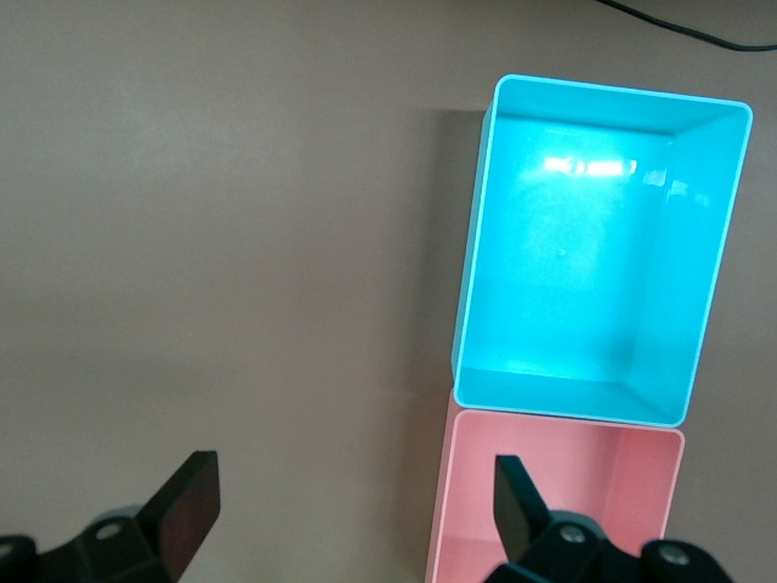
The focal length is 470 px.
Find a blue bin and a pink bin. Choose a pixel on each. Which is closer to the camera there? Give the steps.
Blue bin: at (605, 185), depth ≈ 53.9 cm
Pink bin: at (611, 473), depth ≈ 59.4 cm
Compare the depths: 53.9 < 59.4
Closer: blue bin
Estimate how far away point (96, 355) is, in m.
0.569
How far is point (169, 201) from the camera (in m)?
0.538
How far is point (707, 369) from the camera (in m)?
0.574
